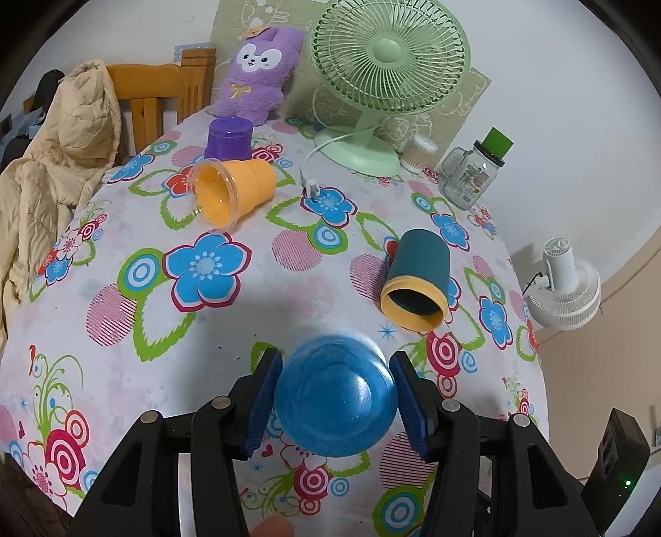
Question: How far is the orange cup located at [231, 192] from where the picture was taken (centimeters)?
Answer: 19.8 centimeters.

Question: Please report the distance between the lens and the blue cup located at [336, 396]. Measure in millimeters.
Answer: 90 millimeters.

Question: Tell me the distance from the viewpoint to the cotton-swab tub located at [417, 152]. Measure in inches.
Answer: 17.4 inches.

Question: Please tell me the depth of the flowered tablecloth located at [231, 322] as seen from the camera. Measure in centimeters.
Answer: 20.0 centimeters.

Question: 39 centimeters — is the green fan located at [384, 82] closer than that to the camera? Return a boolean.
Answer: True

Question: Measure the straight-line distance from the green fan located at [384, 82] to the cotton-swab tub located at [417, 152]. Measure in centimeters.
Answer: 22.4 centimeters.

